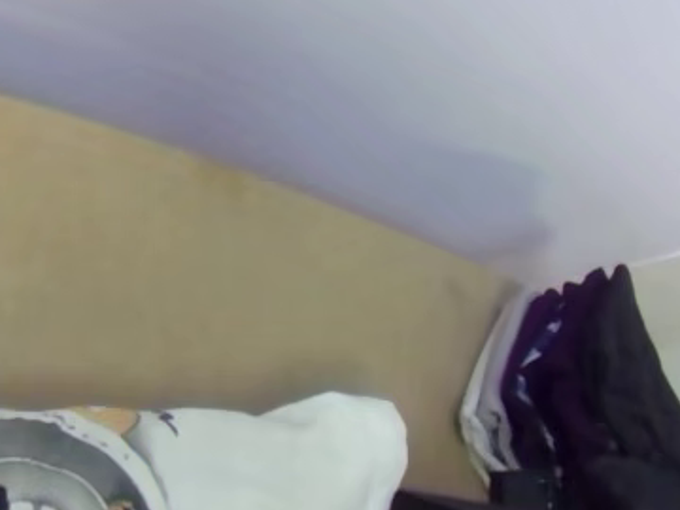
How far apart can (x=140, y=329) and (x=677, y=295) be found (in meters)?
1.30

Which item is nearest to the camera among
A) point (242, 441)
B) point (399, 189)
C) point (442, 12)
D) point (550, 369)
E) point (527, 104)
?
point (242, 441)

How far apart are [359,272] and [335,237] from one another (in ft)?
0.13

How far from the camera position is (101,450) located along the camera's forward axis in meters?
0.28

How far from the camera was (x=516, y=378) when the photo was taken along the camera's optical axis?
0.61 meters

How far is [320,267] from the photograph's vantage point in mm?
536

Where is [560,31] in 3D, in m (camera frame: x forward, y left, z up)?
(0.548, -0.207, 0.204)

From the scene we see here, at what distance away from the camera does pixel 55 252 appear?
0.36 meters

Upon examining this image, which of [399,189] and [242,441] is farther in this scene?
[399,189]

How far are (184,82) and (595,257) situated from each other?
32.54 inches

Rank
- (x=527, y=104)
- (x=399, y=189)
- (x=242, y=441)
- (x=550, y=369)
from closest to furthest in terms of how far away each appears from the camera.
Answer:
1. (x=242, y=441)
2. (x=550, y=369)
3. (x=527, y=104)
4. (x=399, y=189)

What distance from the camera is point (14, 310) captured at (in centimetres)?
33.1

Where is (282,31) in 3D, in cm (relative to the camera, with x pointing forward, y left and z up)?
(52.8, 4.2, 18.9)

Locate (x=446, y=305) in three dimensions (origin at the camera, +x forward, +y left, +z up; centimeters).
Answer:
(67.0, -11.1, -4.9)

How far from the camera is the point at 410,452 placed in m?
0.56

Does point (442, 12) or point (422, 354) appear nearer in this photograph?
point (442, 12)

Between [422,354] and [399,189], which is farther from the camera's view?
[399,189]

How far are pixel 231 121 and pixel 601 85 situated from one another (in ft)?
1.27

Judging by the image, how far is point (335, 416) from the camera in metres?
0.40

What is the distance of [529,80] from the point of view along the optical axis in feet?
2.04

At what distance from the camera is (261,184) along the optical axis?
0.51m

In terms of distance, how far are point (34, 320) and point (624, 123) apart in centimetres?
64.9

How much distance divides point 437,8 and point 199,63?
21.2 centimetres
